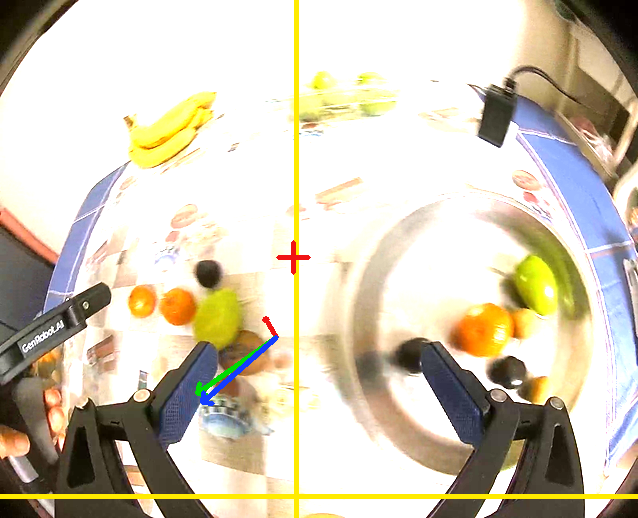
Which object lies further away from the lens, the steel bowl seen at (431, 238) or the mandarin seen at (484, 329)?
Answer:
The steel bowl is further away.
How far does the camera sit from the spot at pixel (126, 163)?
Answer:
About 453 mm.
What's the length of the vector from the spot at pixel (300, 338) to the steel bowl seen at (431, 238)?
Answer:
~137 mm
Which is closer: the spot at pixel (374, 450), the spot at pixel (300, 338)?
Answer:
Should be the spot at pixel (374, 450).
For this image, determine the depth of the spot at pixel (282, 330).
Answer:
The camera is 194 mm from the spot at pixel (282, 330).
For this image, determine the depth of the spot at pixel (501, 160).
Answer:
Around 197 mm.
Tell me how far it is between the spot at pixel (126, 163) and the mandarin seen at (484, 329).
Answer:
roughly 777 mm
